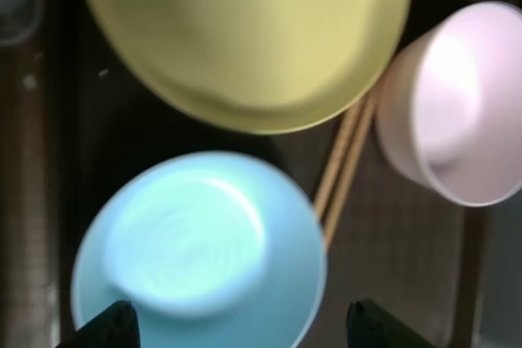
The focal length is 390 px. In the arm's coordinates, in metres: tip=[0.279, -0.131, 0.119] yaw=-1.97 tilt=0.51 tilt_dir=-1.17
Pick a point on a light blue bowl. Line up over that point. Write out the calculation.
Light blue bowl: at (202, 248)
Spot straight below the gripper: (155, 223)
Gap right in the picture ≈ 0.026 m
Gap up in the picture ≈ -0.016 m
Picture right, in the arm's axes = (cos(yaw), sin(yaw)) = (cos(-1.97), sin(-1.97)) = (-0.389, -0.921)
Picture up, in the arm's axes = (-sin(yaw), cos(yaw)) = (0.921, -0.389)
Move = gap right * picture right + gap up * picture up = 0.026 * (-0.389, -0.921) + (-0.016) * (0.921, -0.389) = (-0.025, -0.018) m
Goal = tip + move = (0.279, -0.131) + (-0.025, -0.018) = (0.254, -0.149) m
Length of the move = sqrt((-0.025)^2 + (-0.018)^2) = 0.031 m
Lined up already (within 0.02 m)? 0.031 >= 0.02, so no
